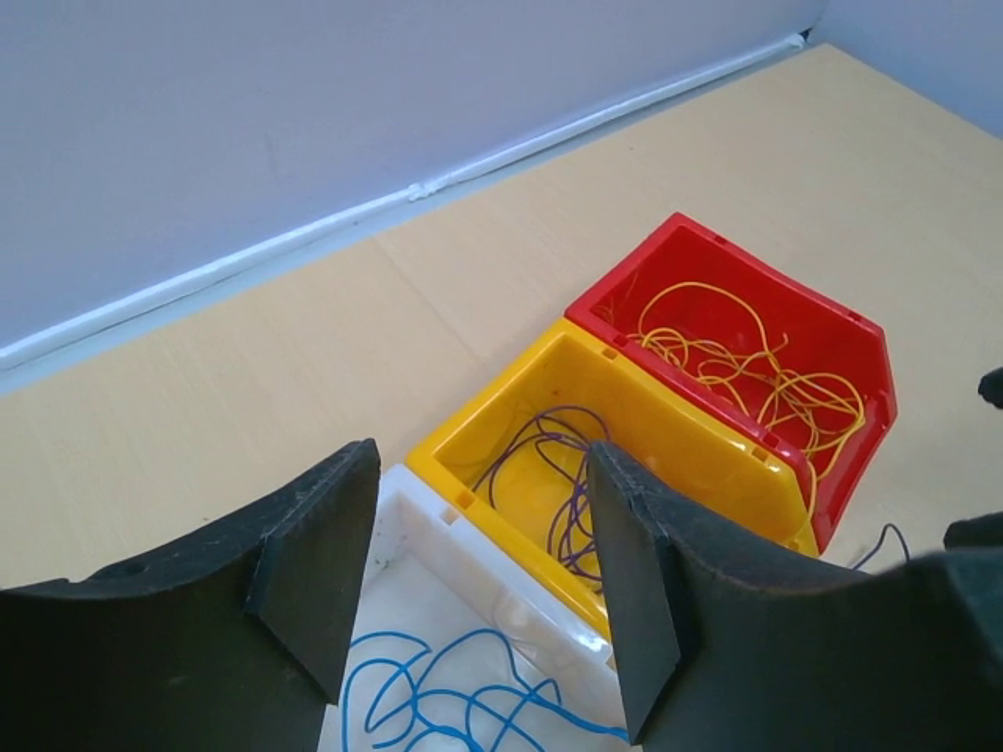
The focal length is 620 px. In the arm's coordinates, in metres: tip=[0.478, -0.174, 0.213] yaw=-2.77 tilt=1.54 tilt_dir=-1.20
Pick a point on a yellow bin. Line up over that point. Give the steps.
Yellow bin: at (691, 450)
Where the gripper would land: (472, 651)
Offset right in the picture ≈ 0.110 m
Offset up in the picture ≈ 0.086 m
Picture right, in the arm's axes = (cos(yaw), sin(yaw)) = (cos(-2.77), sin(-2.77)) = (-0.932, -0.363)
Picture up, in the arm's axes = (-sin(yaw), cos(yaw)) = (0.363, -0.932)
Move = offset right * picture right + offset up * picture up = 0.110 * (-0.932, -0.363) + 0.086 * (0.363, -0.932) = (-0.071, -0.120) m
New position = tip + move = (0.478, -0.174) + (-0.071, -0.120) = (0.407, -0.294) m
Distance to move = sqrt((-0.071)^2 + (-0.120)^2) = 0.139 m
Already lined up (within 0.02 m)? 0.139 >= 0.02, so no
